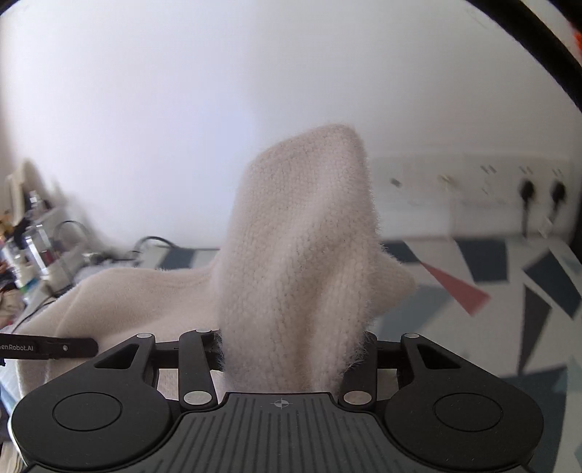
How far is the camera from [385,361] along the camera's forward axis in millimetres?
83

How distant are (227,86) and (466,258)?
49.5 cm

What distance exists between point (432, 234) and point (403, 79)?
0.267 metres

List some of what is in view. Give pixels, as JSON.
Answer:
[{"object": "garment", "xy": [302, 262]}]

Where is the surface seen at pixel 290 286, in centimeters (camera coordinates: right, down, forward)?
(0.4, 1.0, 8.7)

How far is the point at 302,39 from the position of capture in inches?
12.67

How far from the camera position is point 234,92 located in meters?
0.405

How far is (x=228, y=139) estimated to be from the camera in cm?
45.9

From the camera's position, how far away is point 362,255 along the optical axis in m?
0.084

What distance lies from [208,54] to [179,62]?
0.063m

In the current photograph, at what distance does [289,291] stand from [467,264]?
0.414 m

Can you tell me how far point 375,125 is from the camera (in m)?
0.369

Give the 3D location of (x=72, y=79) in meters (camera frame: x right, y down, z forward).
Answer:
(-0.524, -0.448, 0.443)

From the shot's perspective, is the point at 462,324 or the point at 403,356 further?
the point at 462,324

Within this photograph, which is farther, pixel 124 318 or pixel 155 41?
pixel 155 41

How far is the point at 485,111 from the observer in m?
0.284

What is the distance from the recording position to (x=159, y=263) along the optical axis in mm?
616

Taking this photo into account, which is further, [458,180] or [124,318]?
[458,180]
